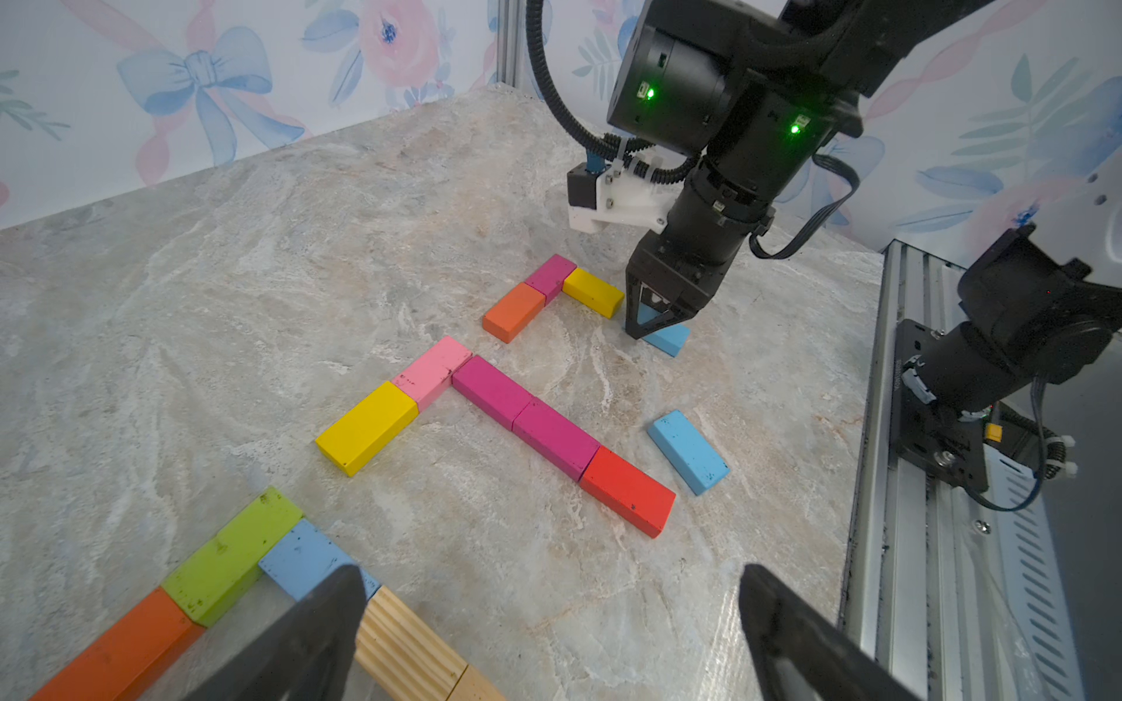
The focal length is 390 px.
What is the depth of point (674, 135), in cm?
22.9
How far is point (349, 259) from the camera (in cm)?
38.6
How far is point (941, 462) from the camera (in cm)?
32.5
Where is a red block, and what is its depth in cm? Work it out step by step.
Pixel: (629, 492)
Edges: (615, 511), (642, 472)
Span in pixels = √((642 - 615)² + (511 - 472)²) = 47 px
Actual span ≈ 3.1 cm
Distance from the camera = focal length × actual span / span in pixels = 390 × 3.1 / 47 = 25.7 cm
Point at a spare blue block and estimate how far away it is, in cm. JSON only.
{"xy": [688, 451], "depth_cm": 29.3}
